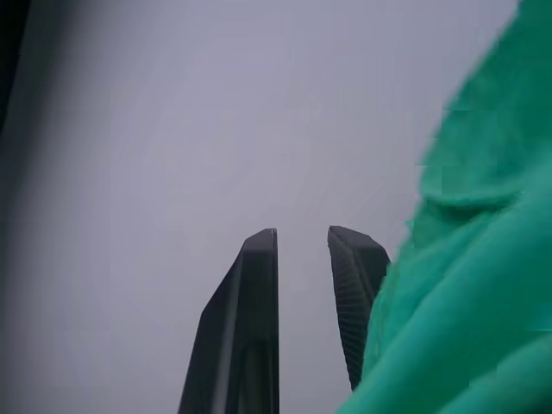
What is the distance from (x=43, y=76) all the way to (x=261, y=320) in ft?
3.401

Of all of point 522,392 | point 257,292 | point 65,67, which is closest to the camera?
point 522,392

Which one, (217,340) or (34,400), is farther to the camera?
(34,400)

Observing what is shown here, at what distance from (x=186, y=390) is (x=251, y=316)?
0.055ft

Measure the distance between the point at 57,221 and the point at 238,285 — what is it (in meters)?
0.943

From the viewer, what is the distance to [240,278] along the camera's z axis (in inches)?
2.81

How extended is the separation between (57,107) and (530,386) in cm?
101.8

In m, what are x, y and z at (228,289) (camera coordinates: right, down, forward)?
(-0.009, 0.017, 0.071)

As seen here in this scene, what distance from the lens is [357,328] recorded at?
0.215ft

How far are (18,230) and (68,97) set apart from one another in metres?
0.373

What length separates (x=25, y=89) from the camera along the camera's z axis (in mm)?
862

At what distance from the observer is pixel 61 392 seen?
0.846 meters

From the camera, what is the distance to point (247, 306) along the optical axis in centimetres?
6.7

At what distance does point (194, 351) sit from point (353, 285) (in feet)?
0.111

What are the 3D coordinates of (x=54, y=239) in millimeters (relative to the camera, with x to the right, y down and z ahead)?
(-553, 78, 848)

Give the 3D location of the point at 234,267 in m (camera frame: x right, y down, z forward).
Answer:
(-0.009, 0.013, 0.075)

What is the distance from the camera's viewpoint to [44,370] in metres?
0.861

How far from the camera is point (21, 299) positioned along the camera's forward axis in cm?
87.6

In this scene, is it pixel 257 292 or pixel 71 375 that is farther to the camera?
pixel 71 375

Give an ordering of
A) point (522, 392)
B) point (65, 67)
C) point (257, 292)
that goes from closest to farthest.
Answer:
point (522, 392) → point (257, 292) → point (65, 67)

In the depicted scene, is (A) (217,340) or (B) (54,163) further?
(B) (54,163)

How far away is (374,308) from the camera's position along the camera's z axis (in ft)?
0.199

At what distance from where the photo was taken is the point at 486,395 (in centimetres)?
5.0
